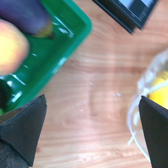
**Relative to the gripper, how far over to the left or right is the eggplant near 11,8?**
110 mm left

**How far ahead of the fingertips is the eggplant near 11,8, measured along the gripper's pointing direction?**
130 mm

